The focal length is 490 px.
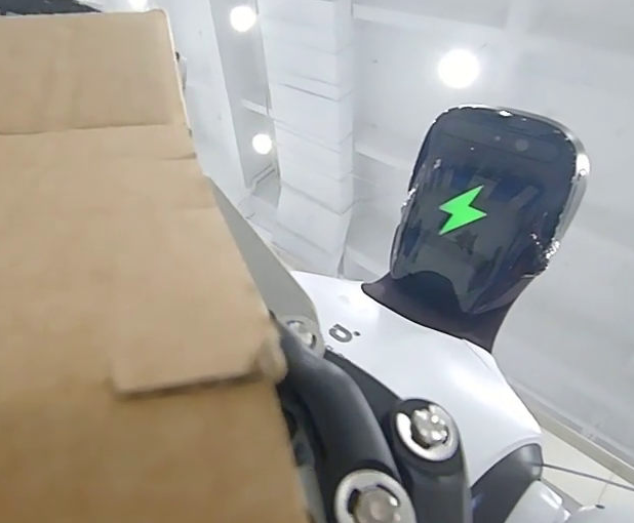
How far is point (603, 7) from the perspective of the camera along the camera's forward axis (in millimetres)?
4185

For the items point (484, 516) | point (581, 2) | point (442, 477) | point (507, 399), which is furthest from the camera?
point (581, 2)

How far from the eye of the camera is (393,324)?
47.4 centimetres

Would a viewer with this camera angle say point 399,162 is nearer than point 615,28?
No

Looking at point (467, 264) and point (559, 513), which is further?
point (467, 264)

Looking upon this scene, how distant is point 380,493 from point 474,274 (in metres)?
0.516

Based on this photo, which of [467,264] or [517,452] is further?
[467,264]

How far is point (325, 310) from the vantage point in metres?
0.465

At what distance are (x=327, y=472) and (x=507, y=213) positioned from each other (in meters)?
0.518

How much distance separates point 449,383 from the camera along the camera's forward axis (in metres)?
0.455

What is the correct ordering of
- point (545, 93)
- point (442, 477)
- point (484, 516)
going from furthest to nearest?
point (545, 93), point (484, 516), point (442, 477)

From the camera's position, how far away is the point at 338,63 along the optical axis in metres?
5.339

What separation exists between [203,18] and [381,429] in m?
6.613

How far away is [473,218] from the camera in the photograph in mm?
559

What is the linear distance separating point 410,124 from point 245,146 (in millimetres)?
2422

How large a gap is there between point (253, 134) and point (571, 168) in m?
6.810

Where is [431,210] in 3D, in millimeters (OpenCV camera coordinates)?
(122, -57, 578)

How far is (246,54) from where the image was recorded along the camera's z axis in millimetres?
6249

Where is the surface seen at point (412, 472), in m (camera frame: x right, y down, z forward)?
(0.013, 0.030, 0.081)

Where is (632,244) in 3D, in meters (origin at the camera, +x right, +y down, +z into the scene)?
(2.891, -0.187, 5.317)

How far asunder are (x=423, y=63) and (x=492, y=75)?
2.200 feet

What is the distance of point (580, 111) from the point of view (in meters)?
4.793

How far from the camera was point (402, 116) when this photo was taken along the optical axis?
572.5 cm
